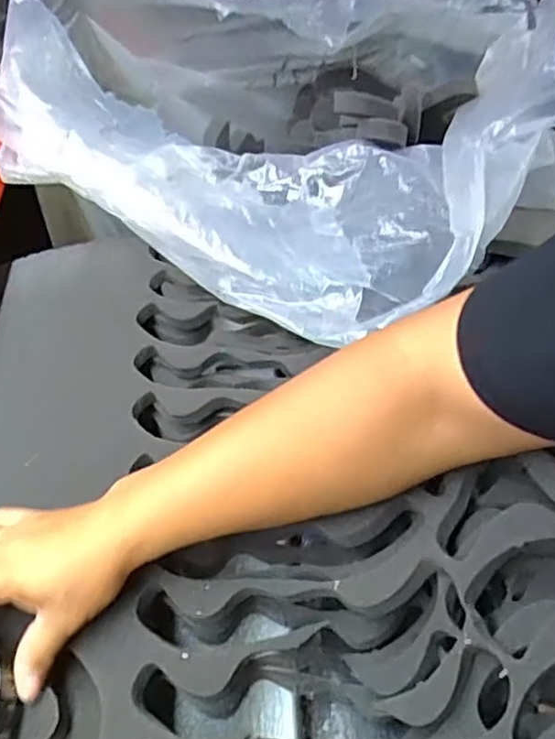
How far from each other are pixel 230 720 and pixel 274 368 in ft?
0.905

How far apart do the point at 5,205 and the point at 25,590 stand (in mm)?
459

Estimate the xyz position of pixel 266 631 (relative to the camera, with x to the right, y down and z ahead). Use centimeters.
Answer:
(-0.8, 18.5, 45.3)

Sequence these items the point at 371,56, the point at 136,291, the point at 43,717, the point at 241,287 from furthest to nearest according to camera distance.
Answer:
the point at 371,56
the point at 136,291
the point at 241,287
the point at 43,717

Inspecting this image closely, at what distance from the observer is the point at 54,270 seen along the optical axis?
647mm

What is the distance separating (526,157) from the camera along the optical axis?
0.544m

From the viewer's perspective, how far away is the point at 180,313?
606 millimetres

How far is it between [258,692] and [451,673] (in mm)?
142

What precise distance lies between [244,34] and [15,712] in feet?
2.416

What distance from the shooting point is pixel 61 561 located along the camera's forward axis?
382 mm

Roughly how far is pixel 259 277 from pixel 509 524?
10.42 inches

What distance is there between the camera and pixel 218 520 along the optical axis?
39.9cm

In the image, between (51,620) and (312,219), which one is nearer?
(51,620)

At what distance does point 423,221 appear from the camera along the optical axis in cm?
53.0

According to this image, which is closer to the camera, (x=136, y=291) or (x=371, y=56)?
(x=136, y=291)

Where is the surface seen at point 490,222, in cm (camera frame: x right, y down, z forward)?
(15.3, -10.6, 51.4)

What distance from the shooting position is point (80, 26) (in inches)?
28.79

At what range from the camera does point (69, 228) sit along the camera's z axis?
778 millimetres

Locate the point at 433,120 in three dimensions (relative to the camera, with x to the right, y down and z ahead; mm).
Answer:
(142, -228, 656)

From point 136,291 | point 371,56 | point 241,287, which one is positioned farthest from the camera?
point 371,56

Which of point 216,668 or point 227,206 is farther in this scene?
point 227,206

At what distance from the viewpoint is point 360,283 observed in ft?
1.713

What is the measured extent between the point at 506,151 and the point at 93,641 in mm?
471
